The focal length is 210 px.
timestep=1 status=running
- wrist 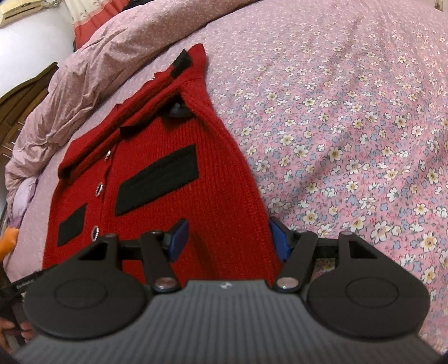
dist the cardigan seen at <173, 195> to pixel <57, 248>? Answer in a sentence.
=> The distance from the cardigan seen at <173, 195> to pixel <57, 248> is 28.9 cm.
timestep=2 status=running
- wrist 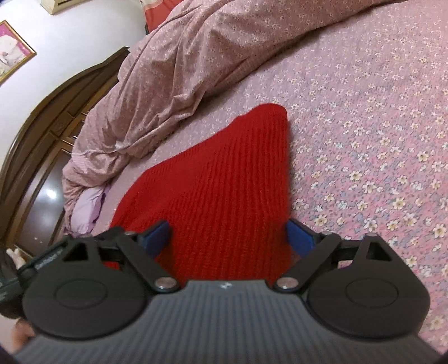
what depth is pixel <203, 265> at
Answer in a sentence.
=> From the viewpoint of this photo, pixel <203, 265> is 11.7 cm away.
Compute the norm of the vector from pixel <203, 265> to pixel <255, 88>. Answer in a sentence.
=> The Euclidean distance from pixel <203, 265> to pixel <255, 88> measures 37.1 cm.
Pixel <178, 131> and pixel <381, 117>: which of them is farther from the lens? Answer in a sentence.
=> Of pixel <178, 131> and pixel <381, 117>, the one sitting further away is pixel <178, 131>.
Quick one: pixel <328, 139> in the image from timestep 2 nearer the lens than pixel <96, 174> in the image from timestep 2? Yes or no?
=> yes
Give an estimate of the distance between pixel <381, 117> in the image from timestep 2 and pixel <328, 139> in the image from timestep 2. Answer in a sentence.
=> Measured in 3D, the distance from pixel <381, 117> in the image from timestep 2 to pixel <328, 139> in the image from timestep 2 is 7.1 cm.
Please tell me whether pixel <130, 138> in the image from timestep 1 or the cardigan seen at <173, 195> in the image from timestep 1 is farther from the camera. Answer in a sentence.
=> Comparing the cardigan seen at <173, 195> in the image from timestep 1 and pixel <130, 138> in the image from timestep 1, the more distant object is pixel <130, 138> in the image from timestep 1.
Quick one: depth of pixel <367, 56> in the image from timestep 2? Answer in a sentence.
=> The depth at pixel <367, 56> in the image from timestep 2 is 23.7 cm.
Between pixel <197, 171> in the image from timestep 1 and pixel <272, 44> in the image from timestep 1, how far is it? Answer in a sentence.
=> The real-world distance between pixel <272, 44> in the image from timestep 1 and pixel <197, 171> in the image from timestep 1 is approximately 24.5 cm.
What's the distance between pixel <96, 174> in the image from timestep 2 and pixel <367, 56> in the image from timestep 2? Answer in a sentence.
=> Pixel <96, 174> in the image from timestep 2 and pixel <367, 56> in the image from timestep 2 are 89.4 cm apart.
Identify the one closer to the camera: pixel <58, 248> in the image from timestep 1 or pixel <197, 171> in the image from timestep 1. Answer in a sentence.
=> Between pixel <58, 248> in the image from timestep 1 and pixel <197, 171> in the image from timestep 1, the one closer to the camera is pixel <197, 171> in the image from timestep 1.
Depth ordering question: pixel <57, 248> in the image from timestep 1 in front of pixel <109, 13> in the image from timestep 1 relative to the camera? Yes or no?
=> yes
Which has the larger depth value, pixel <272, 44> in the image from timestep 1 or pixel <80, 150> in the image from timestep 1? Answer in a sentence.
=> Of pixel <272, 44> in the image from timestep 1 and pixel <80, 150> in the image from timestep 1, the camera is farther from pixel <80, 150> in the image from timestep 1.
